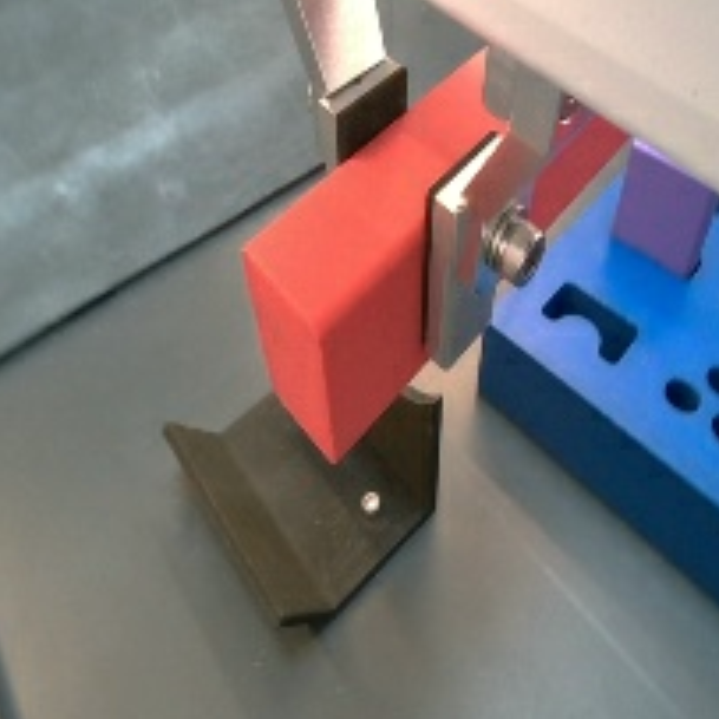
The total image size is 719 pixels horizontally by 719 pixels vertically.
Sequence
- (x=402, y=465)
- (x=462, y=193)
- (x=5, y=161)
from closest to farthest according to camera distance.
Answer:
(x=462, y=193) → (x=402, y=465) → (x=5, y=161)

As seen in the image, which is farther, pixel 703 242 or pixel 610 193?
pixel 610 193

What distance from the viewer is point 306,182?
0.513 m

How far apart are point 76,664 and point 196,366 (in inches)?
6.37

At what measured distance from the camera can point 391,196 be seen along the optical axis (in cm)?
12.7

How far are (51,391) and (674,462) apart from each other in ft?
1.292

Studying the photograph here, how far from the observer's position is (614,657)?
0.267m

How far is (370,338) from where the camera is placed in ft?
0.407

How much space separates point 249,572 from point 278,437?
3.55 inches

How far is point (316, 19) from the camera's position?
13.3 cm

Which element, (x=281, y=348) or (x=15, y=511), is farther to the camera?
(x=15, y=511)

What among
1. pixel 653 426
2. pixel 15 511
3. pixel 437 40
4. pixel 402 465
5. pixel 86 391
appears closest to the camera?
pixel 653 426

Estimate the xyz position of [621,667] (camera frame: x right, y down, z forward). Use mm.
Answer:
(131, 116, 264)

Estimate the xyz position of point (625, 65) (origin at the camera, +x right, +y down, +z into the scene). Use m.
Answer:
(0.033, -0.027, 0.068)

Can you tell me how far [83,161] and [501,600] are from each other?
0.389 m

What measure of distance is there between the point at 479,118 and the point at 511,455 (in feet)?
0.744

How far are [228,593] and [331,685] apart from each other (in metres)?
0.070

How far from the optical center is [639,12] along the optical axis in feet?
0.212

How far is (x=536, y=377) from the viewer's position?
31.6 centimetres

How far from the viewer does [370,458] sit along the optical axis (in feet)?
1.098

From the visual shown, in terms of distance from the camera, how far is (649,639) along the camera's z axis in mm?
271

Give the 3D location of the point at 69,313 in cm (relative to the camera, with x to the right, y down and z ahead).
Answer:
(-21.9, -2.6, 42.7)

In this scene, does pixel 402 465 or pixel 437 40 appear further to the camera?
pixel 437 40
